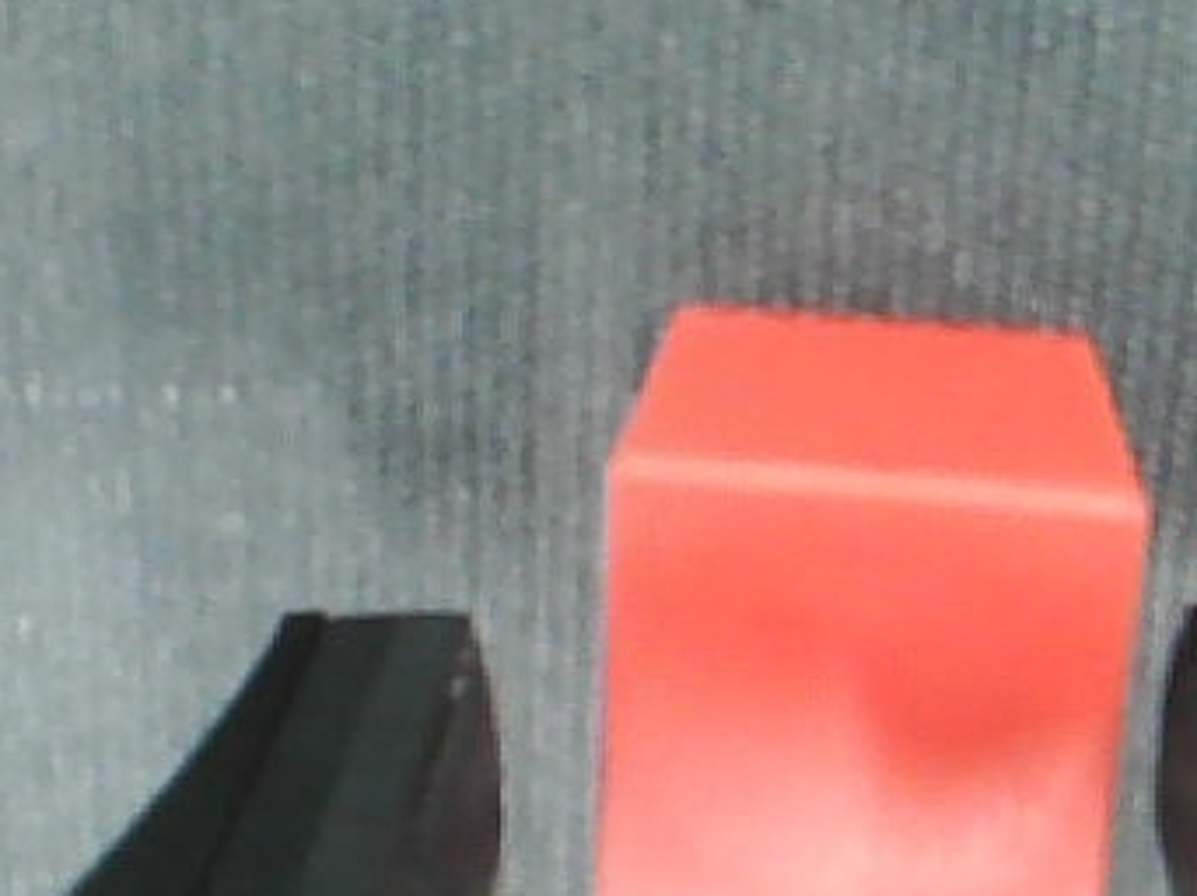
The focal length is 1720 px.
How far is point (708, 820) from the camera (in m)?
0.108
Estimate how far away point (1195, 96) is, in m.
0.129
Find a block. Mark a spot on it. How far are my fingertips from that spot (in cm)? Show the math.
Where the fingertips would meet: at (807, 676), depth ≈ 12.0 cm
Block: at (873, 680), depth ≈ 10.5 cm
Forward = object depth − fingertip depth = 10.5 − 12.0 = -1.5 cm
Right of the fingertips ≈ 0.4 cm
Down from the fingertips ≈ -0.3 cm
Straight-line distance = √(forward² + right² + down²) = √((-1.5)² + 0.4² + (-0.3)²) = 1.6 cm
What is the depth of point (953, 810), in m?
0.107
